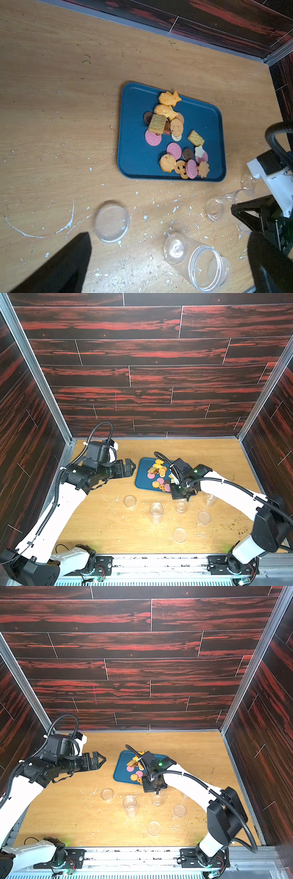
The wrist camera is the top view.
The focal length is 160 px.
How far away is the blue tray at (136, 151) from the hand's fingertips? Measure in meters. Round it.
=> 0.30 meters.
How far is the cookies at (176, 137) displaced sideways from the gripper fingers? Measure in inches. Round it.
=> Right 1 inch.
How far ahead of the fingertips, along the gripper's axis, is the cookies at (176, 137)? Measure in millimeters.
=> 338 millimeters.
